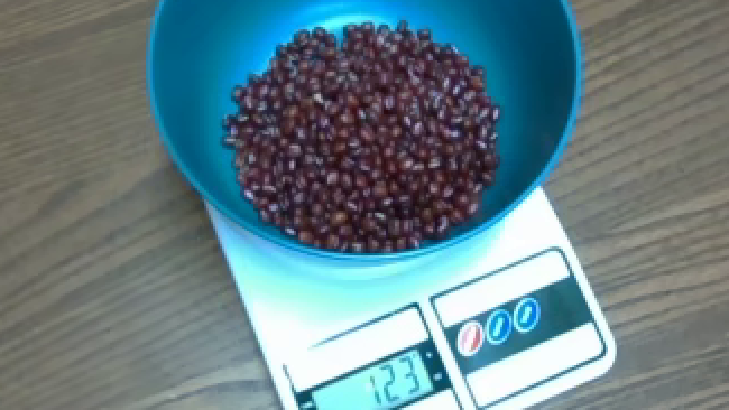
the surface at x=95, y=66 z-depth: 39.5 cm
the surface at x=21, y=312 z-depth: 34.5 cm
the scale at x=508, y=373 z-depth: 33.1 cm
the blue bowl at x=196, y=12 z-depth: 30.5 cm
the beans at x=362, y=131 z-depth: 32.8 cm
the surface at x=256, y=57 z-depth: 34.8 cm
